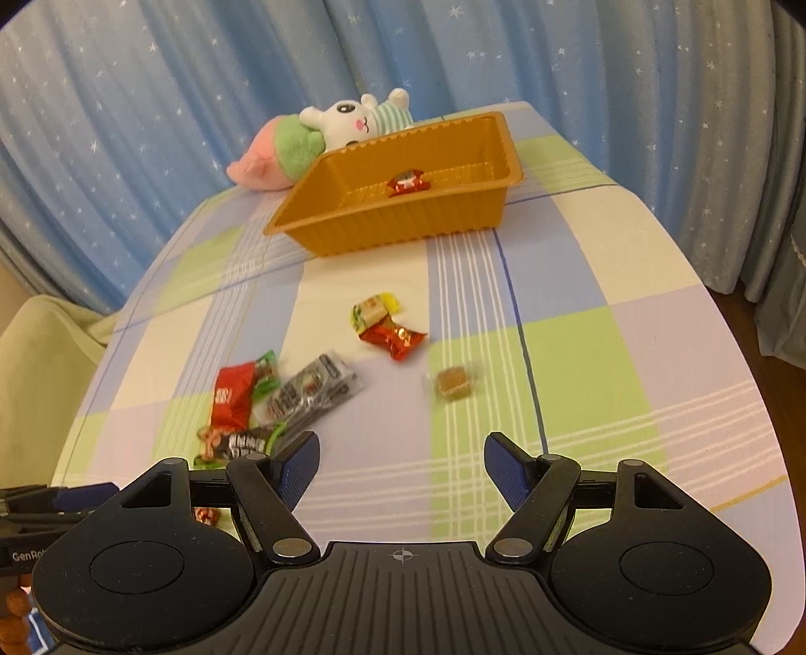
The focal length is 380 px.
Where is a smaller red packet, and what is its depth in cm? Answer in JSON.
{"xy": [387, 335], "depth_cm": 29.8}
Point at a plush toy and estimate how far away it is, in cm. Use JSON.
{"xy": [348, 121], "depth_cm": 52.9}
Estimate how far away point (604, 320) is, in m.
0.261
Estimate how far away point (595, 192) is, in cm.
36.0
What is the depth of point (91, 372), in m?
1.080
